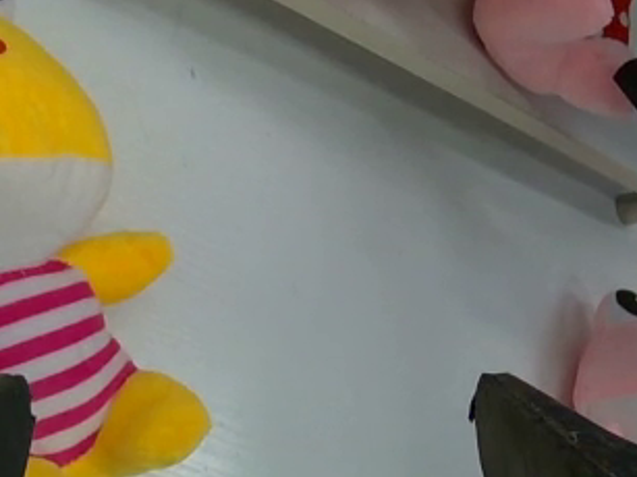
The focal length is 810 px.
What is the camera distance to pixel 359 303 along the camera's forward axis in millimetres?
427

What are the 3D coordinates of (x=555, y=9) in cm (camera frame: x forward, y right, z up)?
(38.1, 10.7, 10.3)

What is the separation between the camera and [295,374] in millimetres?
390

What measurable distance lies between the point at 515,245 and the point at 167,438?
33.0 cm

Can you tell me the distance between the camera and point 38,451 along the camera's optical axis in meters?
0.241

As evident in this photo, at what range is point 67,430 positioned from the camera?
0.808 ft

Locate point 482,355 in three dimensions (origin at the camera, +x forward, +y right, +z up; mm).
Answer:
(487, 98, -71)

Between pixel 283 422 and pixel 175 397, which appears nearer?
pixel 175 397

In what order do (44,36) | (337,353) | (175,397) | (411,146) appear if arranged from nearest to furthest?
(175,397) → (44,36) → (337,353) → (411,146)

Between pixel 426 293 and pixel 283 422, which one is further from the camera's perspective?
pixel 426 293

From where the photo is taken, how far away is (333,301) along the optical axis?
415 millimetres

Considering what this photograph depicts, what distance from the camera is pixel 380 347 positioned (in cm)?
43.2

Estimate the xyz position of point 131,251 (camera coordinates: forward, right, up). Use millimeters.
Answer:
(288, -67, -5)

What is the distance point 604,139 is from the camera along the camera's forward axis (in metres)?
0.493

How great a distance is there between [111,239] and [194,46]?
136 millimetres

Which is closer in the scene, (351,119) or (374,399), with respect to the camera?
(374,399)

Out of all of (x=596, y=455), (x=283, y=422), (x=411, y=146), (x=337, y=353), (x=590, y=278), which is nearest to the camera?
(x=596, y=455)

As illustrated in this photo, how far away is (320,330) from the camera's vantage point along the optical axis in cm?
40.6

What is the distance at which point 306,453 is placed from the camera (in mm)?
385

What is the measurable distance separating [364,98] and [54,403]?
271 millimetres

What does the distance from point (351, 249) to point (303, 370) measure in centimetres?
7.3

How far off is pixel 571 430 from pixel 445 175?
15.35 inches

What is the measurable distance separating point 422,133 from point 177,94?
0.167 metres
